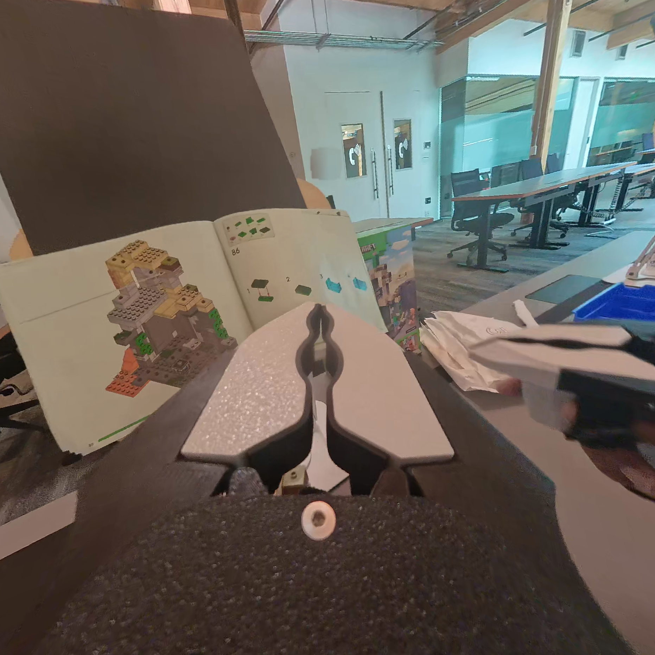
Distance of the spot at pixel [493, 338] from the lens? About 208 mm
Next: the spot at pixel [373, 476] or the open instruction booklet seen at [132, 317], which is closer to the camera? The spot at pixel [373, 476]
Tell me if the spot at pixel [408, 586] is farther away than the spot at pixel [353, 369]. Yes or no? No
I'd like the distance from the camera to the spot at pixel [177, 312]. About 284 mm
